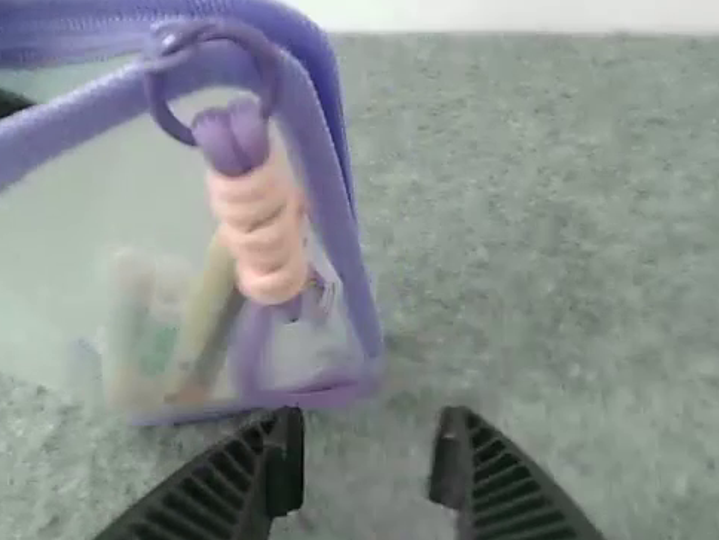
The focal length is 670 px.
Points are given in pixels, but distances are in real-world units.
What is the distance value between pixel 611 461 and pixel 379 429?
0.309ft

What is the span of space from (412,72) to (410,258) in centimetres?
17.6

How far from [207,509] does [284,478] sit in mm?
18

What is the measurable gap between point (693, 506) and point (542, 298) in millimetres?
112

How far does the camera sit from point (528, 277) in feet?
1.089

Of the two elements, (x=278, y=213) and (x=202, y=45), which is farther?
(x=278, y=213)

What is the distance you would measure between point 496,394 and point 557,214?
0.383ft

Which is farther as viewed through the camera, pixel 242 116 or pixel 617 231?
pixel 617 231

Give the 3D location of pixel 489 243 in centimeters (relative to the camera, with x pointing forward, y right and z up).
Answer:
(35.1, 6.8, 1.4)

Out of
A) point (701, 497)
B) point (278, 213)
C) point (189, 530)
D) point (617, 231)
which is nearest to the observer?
point (189, 530)

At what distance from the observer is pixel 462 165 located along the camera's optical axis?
397 millimetres

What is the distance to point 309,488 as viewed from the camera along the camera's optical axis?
27.3 centimetres

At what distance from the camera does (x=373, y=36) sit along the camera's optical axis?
0.511 meters

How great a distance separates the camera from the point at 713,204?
0.345m

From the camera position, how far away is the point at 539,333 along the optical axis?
1.012 feet

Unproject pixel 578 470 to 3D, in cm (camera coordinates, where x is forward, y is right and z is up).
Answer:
(26.2, 8.6, -7.9)

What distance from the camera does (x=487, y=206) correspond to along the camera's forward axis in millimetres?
371

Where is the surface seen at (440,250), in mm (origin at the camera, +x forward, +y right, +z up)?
(353, 43, 10)

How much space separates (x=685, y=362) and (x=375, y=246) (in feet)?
0.528

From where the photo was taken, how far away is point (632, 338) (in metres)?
0.299

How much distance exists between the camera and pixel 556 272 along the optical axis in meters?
0.331

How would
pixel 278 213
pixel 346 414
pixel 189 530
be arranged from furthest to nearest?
1. pixel 346 414
2. pixel 278 213
3. pixel 189 530
